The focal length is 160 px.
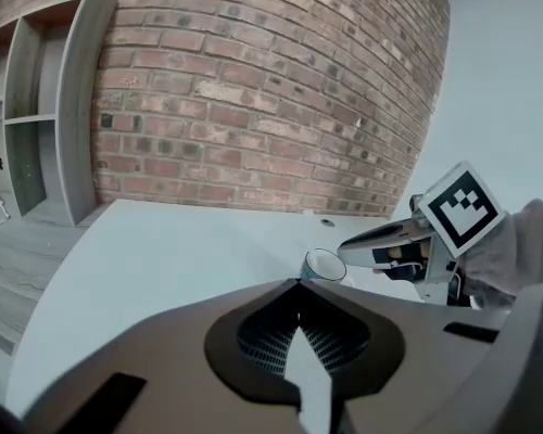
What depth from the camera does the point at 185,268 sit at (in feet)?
1.016

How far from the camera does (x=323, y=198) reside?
624 mm

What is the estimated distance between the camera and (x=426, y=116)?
1.718 ft

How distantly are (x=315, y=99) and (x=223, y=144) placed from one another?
31.0 centimetres

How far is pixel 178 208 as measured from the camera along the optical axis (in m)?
0.470

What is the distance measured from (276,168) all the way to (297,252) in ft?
0.878

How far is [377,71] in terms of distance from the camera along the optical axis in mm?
381

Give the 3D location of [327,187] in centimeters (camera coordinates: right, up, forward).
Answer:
(21.5, 11.5, 60.1)

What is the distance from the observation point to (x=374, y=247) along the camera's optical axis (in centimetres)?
16.6

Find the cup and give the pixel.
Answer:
(326,266)

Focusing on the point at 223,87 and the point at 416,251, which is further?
the point at 223,87

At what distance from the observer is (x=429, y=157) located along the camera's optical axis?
599 millimetres

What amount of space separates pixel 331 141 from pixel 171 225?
55.4cm

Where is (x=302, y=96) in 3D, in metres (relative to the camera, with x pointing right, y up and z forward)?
(0.082, 0.357, 0.402)

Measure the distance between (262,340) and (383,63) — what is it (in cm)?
80.2

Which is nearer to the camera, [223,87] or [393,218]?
[223,87]

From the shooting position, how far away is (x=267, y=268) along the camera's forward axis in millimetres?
361

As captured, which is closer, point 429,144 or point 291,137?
point 291,137
